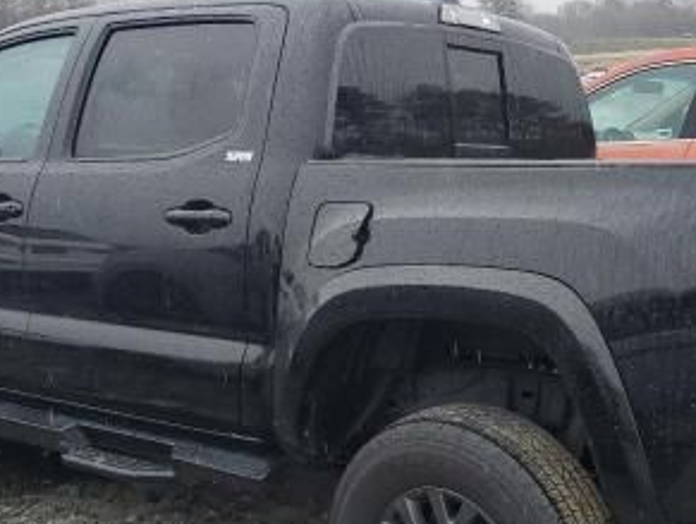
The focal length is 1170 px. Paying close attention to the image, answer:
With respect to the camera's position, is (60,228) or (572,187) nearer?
(572,187)

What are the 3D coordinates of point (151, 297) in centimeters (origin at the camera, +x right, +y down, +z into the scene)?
(-58, 11, 357)

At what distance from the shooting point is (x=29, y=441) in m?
4.05

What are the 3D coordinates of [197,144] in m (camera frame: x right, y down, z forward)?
(-0.45, -0.35, 3.59)

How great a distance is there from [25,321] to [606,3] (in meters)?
56.9

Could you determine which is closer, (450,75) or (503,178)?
(503,178)

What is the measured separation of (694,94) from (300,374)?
12.1 feet

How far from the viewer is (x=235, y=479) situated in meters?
3.44

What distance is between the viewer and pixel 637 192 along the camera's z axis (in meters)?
2.63

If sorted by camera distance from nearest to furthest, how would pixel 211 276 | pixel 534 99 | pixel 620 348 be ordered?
pixel 620 348 < pixel 211 276 < pixel 534 99

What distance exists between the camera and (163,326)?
3.55 metres

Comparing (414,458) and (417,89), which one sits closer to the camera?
(414,458)

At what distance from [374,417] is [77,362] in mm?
1017

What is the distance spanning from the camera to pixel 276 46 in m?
3.51

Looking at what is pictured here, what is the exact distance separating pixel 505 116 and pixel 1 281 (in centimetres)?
180

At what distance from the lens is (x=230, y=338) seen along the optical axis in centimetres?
339

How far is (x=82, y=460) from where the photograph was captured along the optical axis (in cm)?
382

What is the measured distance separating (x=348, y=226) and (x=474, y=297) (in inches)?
17.9

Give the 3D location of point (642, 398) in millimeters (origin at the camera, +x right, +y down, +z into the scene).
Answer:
(664, 307, 2598)

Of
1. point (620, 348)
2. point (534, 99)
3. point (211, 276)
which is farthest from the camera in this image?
point (534, 99)

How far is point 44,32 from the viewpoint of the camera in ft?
14.0

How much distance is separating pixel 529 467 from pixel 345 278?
28.1 inches

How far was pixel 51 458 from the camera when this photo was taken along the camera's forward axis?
16.9 ft
